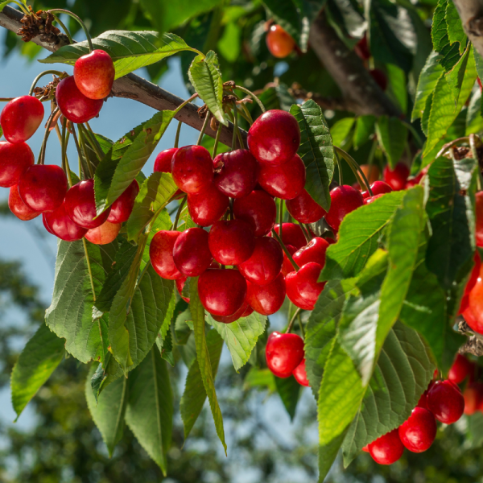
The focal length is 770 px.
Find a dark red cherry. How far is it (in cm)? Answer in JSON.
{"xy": [274, 137], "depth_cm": 32.2}
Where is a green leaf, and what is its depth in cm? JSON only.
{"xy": [315, 150], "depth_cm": 34.8}
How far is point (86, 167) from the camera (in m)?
0.383
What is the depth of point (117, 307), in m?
0.337
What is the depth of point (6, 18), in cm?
36.5
